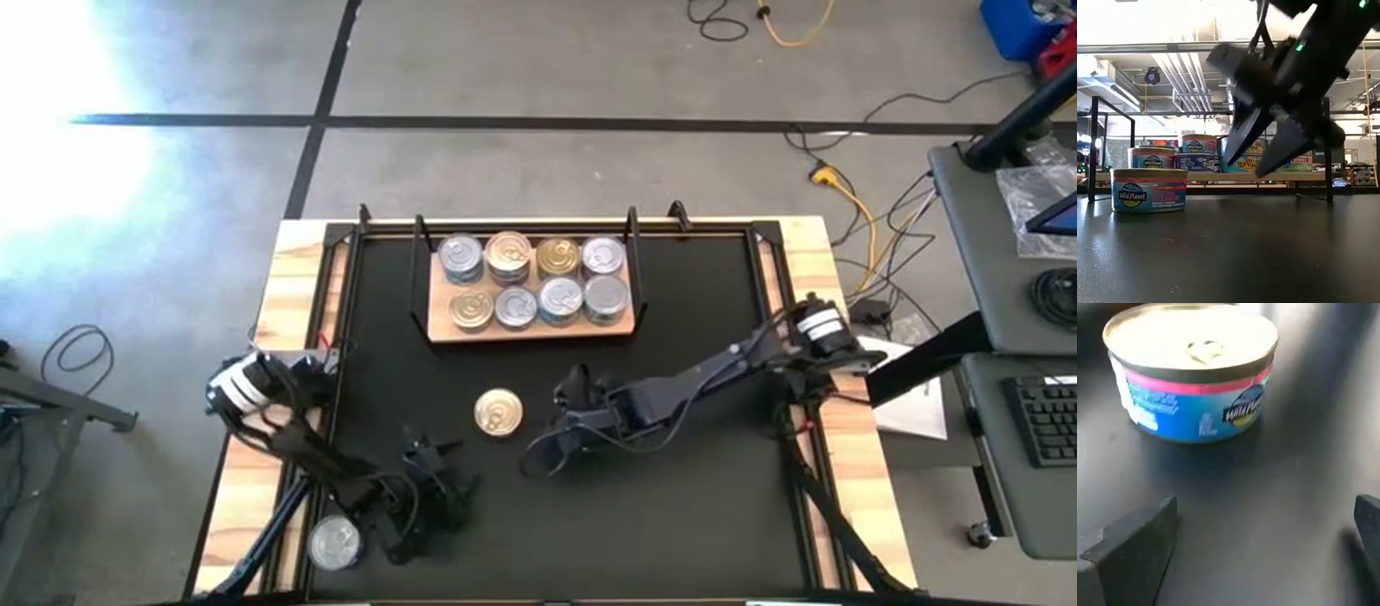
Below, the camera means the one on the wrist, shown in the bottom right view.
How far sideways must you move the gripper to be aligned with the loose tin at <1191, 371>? 3.1 centimetres left
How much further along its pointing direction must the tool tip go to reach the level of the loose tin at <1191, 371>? Approx. 1.8 centimetres
